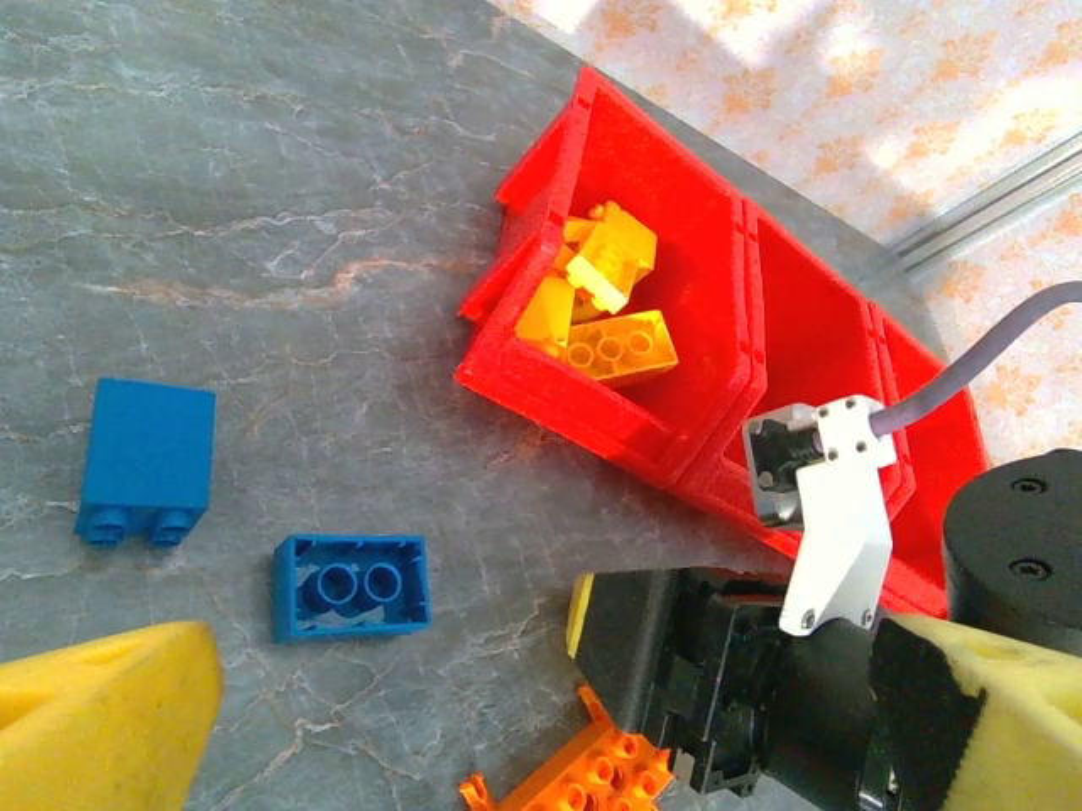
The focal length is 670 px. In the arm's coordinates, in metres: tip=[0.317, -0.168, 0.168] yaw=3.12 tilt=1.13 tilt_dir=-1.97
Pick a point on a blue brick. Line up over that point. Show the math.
Blue brick: at (153, 429)
Going straight down, the gripper lands at: (236, 735)
Offset right in the image ≈ -0.050 m
Offset up in the image ≈ 0.076 m
Image right, in the arm's axes = (cos(yaw), sin(yaw)) = (cos(3.12), sin(3.12)) = (-1.000, 0.022)
Image up, in the arm's axes = (-sin(yaw), cos(yaw)) = (-0.022, -1.000)
Move = offset right × image right + offset up × image up = -0.050 × (-1.000, 0.022) + 0.076 × (-0.022, -1.000) = (0.048, -0.077) m
New position = tip + move = (0.317, -0.168) + (0.048, -0.077) = (0.365, -0.245) m
Length of the move = √(0.048² + (-0.077)²) = 0.091 m
Lined up to begin with (within 0.02 m)? 0.091 ≥ 0.02, so no
